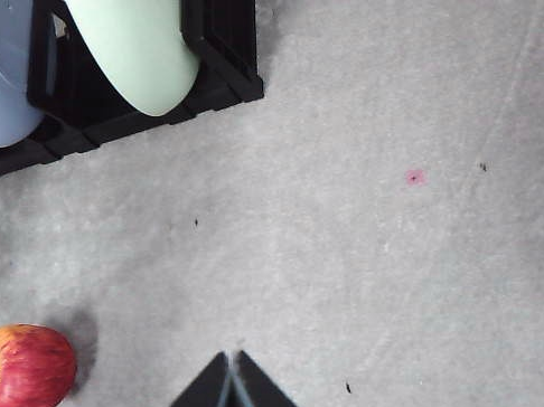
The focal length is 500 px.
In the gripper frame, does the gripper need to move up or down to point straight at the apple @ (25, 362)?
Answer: Down.
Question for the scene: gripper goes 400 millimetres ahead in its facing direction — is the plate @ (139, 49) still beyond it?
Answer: No.
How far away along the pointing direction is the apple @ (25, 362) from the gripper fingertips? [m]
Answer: Around 0.209 metres.
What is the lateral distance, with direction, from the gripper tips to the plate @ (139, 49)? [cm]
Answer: Left by 5.1 centimetres.
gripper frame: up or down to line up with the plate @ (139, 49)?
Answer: Up.
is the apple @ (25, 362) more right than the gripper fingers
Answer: No.
